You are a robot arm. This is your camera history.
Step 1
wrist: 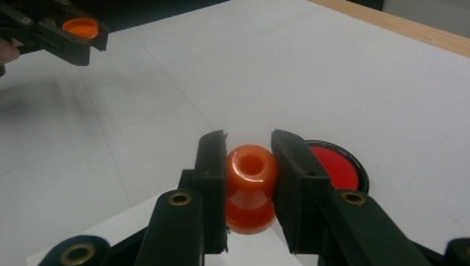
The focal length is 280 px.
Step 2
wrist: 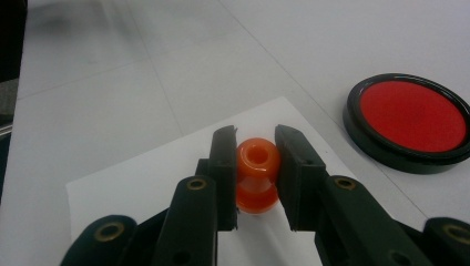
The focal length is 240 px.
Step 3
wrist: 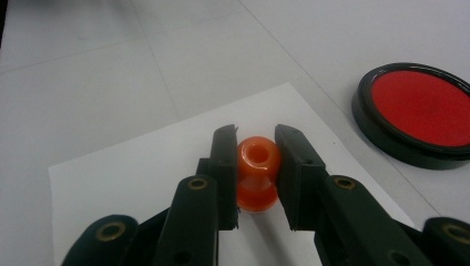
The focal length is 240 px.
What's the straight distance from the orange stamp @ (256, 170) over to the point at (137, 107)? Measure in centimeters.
about 10 centimeters

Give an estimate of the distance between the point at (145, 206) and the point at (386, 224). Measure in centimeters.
about 10 centimeters

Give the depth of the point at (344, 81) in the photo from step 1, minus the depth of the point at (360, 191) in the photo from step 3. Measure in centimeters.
25 centimeters

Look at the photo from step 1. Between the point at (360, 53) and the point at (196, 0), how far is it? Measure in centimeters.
about 34 centimeters

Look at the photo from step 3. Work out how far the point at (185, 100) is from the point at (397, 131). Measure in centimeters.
about 12 centimeters

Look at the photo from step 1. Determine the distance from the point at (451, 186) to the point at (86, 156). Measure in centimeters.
about 29 centimeters

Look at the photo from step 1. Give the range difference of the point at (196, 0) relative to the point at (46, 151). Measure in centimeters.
about 29 centimeters

